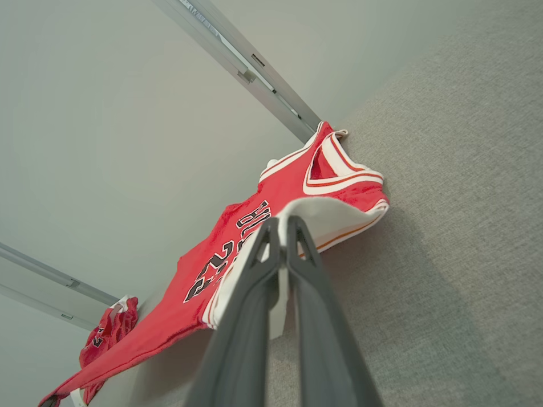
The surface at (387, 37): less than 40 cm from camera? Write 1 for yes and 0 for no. 0
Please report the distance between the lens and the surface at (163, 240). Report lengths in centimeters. Somewhere near 94.2 cm.
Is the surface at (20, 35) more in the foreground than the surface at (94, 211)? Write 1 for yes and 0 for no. 1
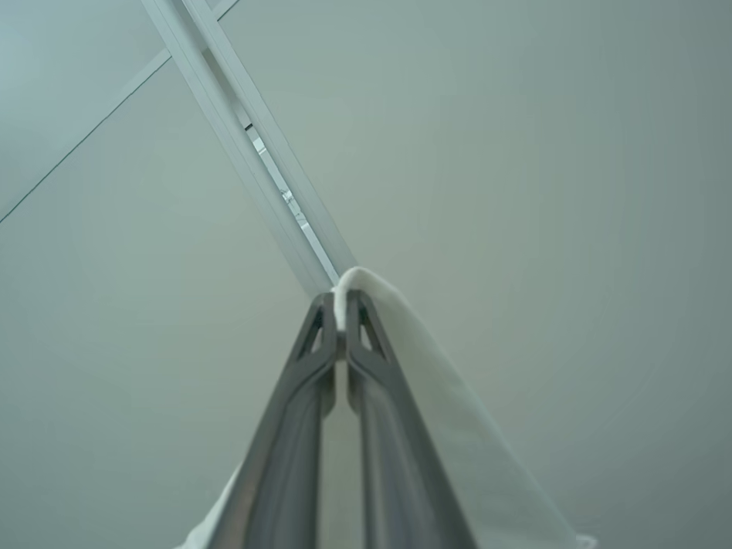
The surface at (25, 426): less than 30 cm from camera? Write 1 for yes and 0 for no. 0
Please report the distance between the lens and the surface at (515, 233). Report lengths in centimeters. Somewhere near 47.6 cm.
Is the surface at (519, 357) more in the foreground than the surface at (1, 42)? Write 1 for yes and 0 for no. 1
